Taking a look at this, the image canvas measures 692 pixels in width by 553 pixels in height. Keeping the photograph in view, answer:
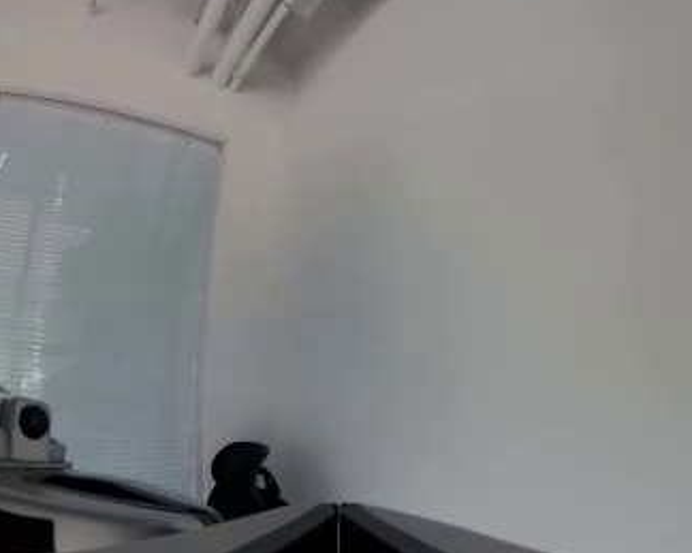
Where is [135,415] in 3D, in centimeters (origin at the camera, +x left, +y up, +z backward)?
(78.9, -48.5, -98.8)

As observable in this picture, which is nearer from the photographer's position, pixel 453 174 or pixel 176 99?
pixel 453 174

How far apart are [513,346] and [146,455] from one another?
1252 mm

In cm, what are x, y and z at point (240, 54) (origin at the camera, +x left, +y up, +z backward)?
(51.2, 113.9, -149.2)

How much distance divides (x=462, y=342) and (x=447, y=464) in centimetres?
26.2

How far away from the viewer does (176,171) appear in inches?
54.39

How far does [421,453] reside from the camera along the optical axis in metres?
0.64

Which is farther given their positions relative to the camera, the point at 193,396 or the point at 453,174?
the point at 193,396

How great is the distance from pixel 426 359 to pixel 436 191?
1.340 feet

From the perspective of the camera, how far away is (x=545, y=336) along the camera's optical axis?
19.81 inches

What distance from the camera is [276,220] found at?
157.5 centimetres

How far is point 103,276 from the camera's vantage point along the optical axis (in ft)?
3.54

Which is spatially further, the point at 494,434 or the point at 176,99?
the point at 176,99

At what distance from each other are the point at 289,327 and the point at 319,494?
636 mm

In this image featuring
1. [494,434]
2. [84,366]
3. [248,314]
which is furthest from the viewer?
[248,314]

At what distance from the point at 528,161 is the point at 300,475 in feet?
3.76

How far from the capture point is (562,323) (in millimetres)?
486

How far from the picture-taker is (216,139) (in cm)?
154.7

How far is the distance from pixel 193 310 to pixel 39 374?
2.087 ft

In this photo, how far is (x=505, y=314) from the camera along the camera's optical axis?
577mm

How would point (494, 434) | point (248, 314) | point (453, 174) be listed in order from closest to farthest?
point (494, 434) < point (453, 174) < point (248, 314)

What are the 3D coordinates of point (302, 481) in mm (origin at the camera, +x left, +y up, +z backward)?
(155, -716, -978)

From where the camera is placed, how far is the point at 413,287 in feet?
2.58
